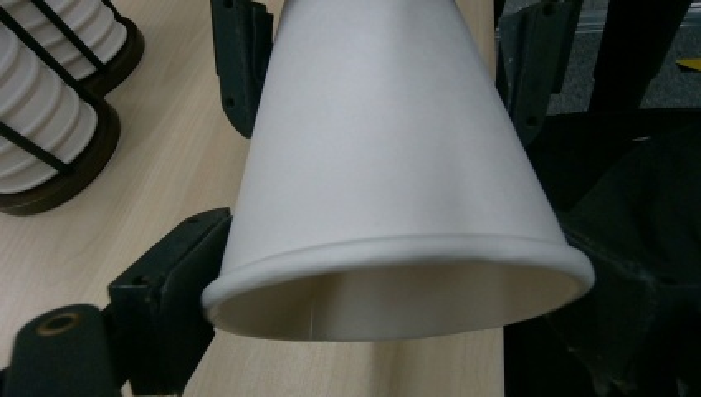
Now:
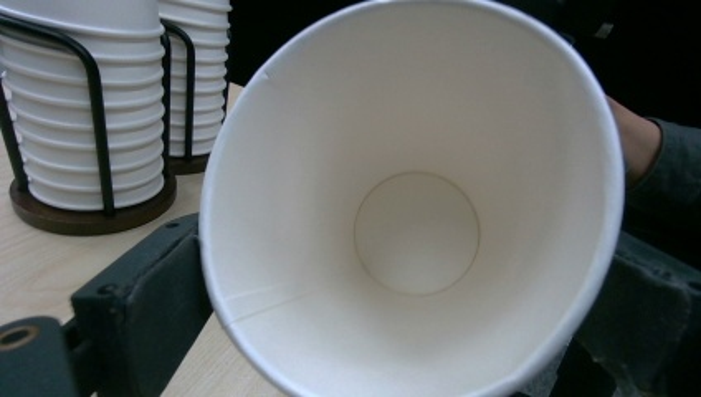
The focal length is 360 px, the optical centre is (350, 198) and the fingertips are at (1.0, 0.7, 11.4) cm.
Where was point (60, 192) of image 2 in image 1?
[7, 179]
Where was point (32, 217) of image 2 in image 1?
[13, 209]
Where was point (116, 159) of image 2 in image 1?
[19, 122]
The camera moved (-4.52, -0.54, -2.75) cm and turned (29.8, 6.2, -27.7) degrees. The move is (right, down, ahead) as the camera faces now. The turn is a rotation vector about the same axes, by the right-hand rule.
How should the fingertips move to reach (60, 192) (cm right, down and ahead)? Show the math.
In image 1: (7, 179)
Lens distortion: small
Without the rotation = (7, 179) rotated by (-29.8, -6.2, 27.7) degrees = (-60, 184)
Parallax in x = -60 - 60 = -120 px
Pixels from centre = -60 - 350 = -410 px
Depth = (focal length · move right - pixels from centre · move ahead) / parallax = (360 · (-4.52) - (-410) · (-2.75)) / (-120) = (-1627.2 - 1127.5) / (-120) = -2754.7 / (-120) = 23.0 cm
Right of the camera ≈ -18.8 cm
Down from the camera ≈ -0.4 cm
From the fingertips = (right, down, depth) - fingertips = (-18.8, -0.4, 23.0) - (1.0, 0.7, 11.4) = (-19.8, -1.1, 11.6) cm
Between the fingers? no
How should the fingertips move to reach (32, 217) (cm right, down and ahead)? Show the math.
In image 1: (13, 209)
Lens distortion: small
Without the rotation = (13, 209) rotated by (-29.8, -6.2, 27.7) degrees = (-88, 212)
Parallax in x = -88 - 32 = -120 px
Pixels from centre = -88 - 350 = -438 px
Depth = (focal length · move right - pixels from centre · move ahead) / parallax = (360 · (-4.52) - (-438) · (-2.75)) / (-120) = (-1627.2 - 1204.5) / (-120) = -2831.7 / (-120) = 23.6 cm
Right of the camera ≈ -21.1 cm
Down from the camera ≈ 1.2 cm
From the fingertips = (right, down, depth) - fingertips = (-21.1, 1.2, 23.6) - (1.0, 0.7, 11.4) = (-22.1, 0.5, 12.2) cm
Between the fingers? no
